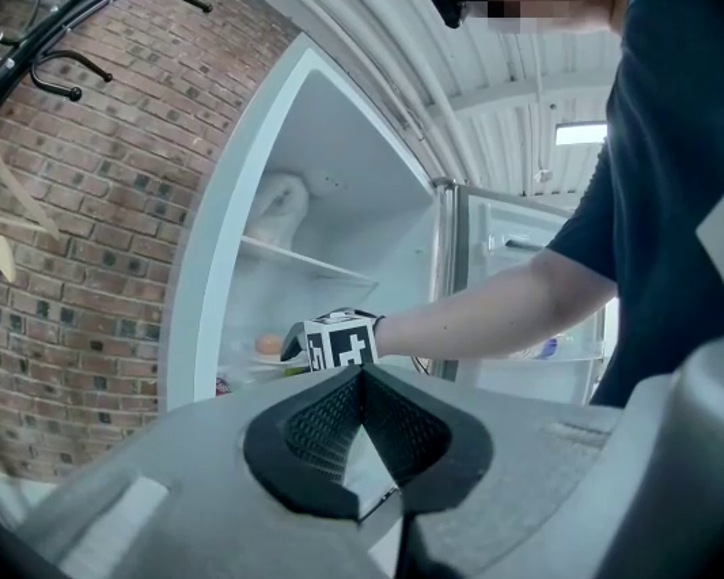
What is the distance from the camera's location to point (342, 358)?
0.219 m

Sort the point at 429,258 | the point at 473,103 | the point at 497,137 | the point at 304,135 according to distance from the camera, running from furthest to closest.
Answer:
the point at 497,137
the point at 473,103
the point at 429,258
the point at 304,135

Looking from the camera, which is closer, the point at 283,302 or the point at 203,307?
the point at 203,307

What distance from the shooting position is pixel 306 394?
0.267 feet

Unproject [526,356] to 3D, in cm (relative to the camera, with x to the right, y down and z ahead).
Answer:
(35.2, 15.5, 36.7)

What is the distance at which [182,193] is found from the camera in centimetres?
47.8

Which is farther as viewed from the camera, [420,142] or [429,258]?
[420,142]

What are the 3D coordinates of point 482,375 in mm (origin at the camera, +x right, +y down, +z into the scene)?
(261, 195, 399)

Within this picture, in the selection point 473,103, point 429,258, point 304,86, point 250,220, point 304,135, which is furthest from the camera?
point 473,103

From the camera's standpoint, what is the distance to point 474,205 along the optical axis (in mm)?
437

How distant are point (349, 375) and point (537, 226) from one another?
0.584 m

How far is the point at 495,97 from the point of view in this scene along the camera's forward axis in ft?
3.305

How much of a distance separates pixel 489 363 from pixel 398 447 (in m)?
0.419

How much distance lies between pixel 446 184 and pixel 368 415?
548mm

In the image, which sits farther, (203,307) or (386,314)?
(386,314)

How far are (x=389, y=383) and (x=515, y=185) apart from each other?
3310mm

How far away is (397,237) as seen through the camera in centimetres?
54.7

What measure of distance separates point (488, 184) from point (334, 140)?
2.921m

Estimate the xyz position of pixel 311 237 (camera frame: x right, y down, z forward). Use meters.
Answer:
(-0.177, -0.181, 0.691)

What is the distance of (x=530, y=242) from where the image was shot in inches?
14.47

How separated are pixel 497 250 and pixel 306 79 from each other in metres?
0.475

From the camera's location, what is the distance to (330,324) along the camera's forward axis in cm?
22.5

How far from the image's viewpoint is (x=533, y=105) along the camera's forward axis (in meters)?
1.009
